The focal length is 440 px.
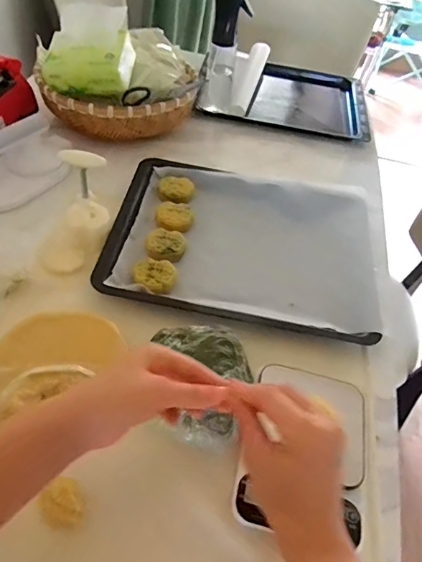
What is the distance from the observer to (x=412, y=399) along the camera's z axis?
0.981 meters

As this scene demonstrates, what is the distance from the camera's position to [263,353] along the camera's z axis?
54.8cm

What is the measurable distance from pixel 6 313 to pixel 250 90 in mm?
735

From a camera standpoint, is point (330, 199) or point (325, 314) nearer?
point (325, 314)

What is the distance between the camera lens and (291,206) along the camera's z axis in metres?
0.745

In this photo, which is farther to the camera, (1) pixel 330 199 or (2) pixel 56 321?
(1) pixel 330 199

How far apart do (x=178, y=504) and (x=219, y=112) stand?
77.9 cm

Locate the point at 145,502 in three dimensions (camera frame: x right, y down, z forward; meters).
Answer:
(-0.066, 0.221, 0.440)

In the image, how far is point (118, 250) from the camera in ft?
2.089

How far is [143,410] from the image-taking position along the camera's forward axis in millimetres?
348

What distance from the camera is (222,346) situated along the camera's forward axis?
0.491m

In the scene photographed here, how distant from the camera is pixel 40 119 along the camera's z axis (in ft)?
2.348

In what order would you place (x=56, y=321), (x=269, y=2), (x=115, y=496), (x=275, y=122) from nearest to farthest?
(x=115, y=496) < (x=56, y=321) < (x=275, y=122) < (x=269, y=2)

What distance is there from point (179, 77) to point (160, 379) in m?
0.666

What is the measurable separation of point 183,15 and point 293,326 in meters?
1.500

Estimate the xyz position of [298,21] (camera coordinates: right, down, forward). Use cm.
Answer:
(26.4, -78.8, 136.2)

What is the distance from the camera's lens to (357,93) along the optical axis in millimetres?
1067

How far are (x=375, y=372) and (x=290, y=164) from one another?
17.77 inches

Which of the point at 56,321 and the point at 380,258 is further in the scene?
the point at 380,258

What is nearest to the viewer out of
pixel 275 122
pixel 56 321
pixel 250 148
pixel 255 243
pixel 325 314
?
pixel 56 321

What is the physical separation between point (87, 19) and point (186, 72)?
0.723 feet

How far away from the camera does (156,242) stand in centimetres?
64.9

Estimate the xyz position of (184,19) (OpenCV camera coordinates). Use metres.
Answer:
(-0.099, -0.976, 1.662)
